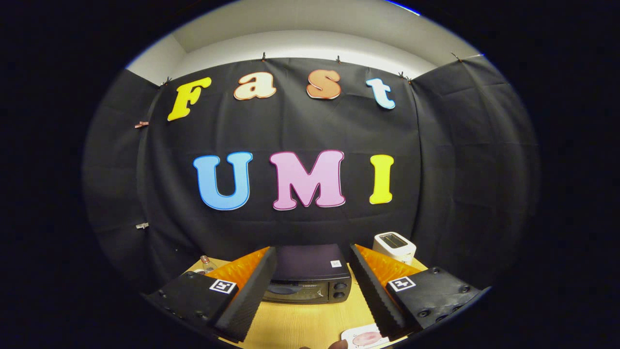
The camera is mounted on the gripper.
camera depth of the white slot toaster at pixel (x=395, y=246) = 53 cm
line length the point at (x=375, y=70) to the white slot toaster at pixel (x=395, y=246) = 125 cm
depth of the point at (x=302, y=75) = 72 cm
